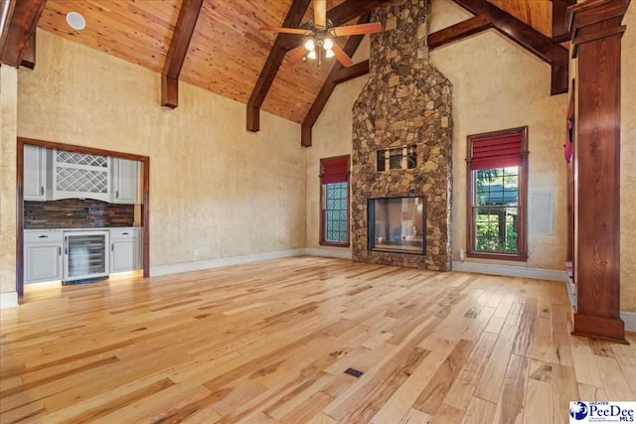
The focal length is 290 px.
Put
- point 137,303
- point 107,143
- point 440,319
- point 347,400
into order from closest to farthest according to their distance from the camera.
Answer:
point 347,400 < point 440,319 < point 137,303 < point 107,143

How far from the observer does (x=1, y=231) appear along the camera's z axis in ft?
11.2

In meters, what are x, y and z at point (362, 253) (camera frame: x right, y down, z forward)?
(1.00, 0.94, 6.62)

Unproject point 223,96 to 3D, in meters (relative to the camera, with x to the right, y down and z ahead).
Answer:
(-2.03, -2.46, 6.25)

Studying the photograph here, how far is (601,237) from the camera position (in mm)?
2539

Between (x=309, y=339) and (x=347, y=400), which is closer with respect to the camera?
(x=347, y=400)

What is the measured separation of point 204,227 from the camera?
5.92 metres

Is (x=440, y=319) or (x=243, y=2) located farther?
(x=243, y=2)

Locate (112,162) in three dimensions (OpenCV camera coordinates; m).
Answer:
(-3.64, -0.88, 5.20)

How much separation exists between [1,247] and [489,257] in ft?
23.0

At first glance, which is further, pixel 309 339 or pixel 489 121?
pixel 489 121

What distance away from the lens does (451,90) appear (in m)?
5.66

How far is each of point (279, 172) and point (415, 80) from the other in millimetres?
3694

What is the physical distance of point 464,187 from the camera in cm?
552

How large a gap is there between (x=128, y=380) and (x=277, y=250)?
17.9 ft

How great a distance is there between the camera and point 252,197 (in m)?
6.83

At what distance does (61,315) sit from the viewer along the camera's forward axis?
3.15m

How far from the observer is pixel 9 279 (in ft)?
11.3

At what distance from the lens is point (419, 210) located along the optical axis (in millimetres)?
5934

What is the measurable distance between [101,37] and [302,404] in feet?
18.7

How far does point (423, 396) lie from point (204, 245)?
16.8 feet

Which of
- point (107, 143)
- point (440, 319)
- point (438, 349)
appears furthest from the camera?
point (107, 143)

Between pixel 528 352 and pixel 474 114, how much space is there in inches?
177
